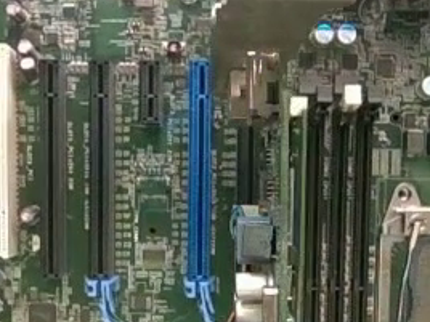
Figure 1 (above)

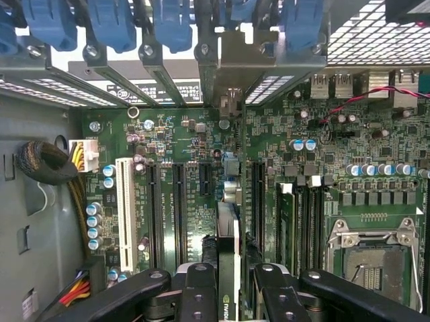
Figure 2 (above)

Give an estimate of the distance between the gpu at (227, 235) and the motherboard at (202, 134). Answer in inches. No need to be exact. 4 inches
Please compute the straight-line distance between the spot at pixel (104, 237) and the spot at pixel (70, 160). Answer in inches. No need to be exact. 3 inches
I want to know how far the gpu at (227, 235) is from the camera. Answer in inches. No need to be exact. 5 inches
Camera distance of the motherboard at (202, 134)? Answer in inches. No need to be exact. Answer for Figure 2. 8 inches
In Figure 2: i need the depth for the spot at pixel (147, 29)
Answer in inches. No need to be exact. 4 inches
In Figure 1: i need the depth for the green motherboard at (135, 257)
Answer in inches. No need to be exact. 10 inches
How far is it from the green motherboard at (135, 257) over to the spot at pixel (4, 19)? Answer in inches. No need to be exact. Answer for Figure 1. 4 inches
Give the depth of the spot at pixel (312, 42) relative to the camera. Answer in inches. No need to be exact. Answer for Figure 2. 4 inches
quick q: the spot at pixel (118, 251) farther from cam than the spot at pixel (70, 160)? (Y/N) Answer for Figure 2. Y
